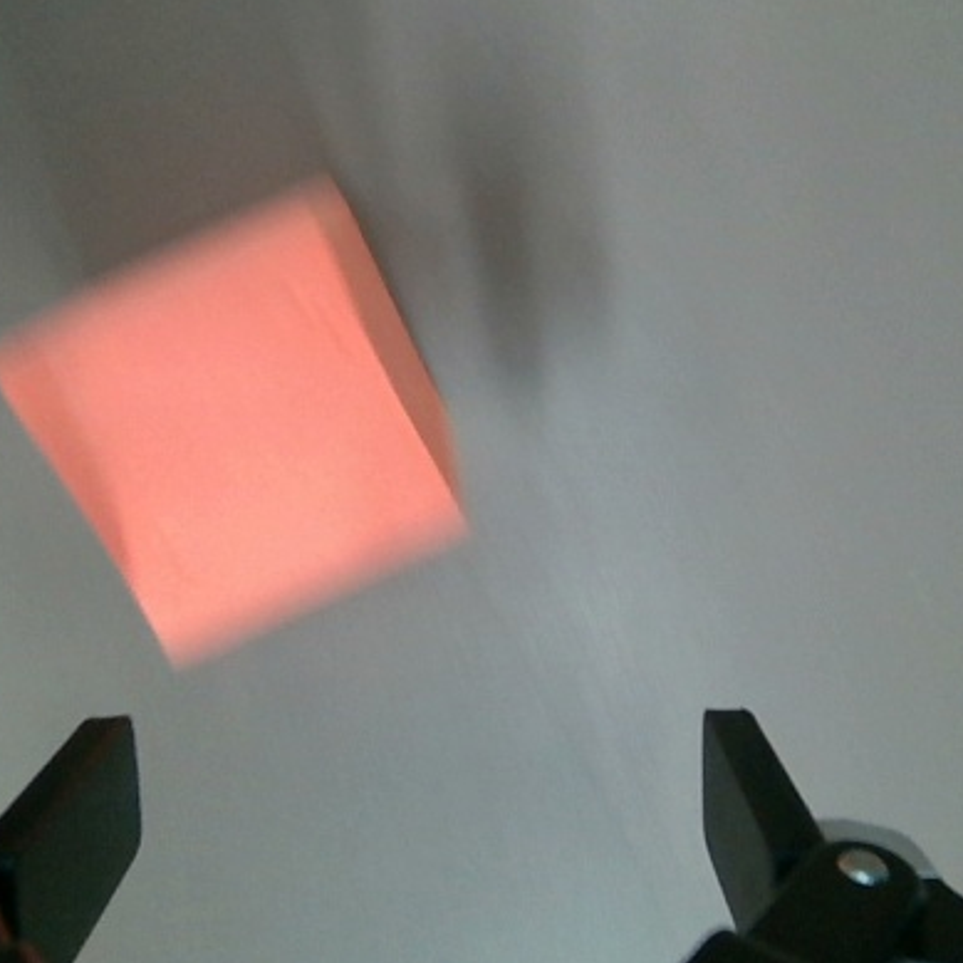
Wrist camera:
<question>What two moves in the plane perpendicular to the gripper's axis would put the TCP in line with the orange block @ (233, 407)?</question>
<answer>left 3.4 cm and up 5.4 cm</answer>
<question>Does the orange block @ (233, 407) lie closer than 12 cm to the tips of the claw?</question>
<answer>yes</answer>
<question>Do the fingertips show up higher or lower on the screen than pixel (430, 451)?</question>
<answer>lower</answer>
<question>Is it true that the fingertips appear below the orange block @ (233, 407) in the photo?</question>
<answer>yes</answer>
